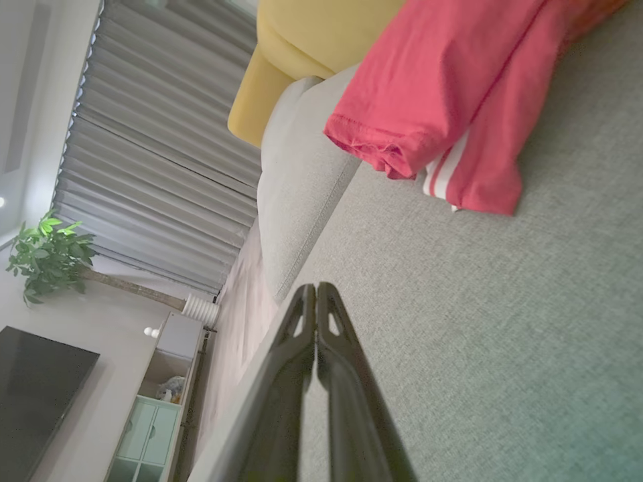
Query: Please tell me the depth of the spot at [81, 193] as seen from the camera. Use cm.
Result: about 343.1 cm
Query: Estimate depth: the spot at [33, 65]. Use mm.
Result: about 2786 mm
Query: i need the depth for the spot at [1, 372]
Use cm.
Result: about 200.3 cm
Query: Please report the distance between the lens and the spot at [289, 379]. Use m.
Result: about 0.067 m
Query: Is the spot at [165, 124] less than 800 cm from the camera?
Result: yes
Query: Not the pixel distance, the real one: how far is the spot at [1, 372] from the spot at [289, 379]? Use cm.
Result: about 299.9 cm
